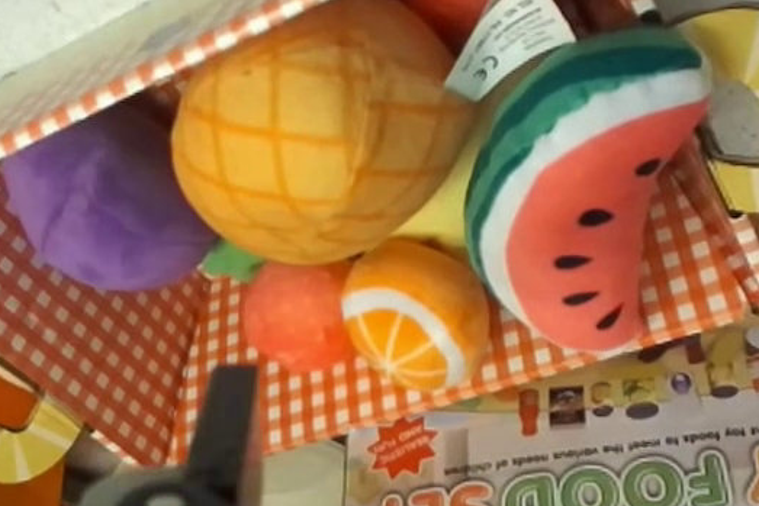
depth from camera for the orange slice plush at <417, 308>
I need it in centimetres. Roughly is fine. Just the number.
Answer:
37
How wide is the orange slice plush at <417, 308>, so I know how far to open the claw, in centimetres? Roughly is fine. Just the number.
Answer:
6
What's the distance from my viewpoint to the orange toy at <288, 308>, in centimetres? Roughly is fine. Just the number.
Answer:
40
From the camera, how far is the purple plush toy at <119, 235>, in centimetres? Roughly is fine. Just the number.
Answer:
37
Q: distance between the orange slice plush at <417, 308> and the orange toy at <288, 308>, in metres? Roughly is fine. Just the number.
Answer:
0.06
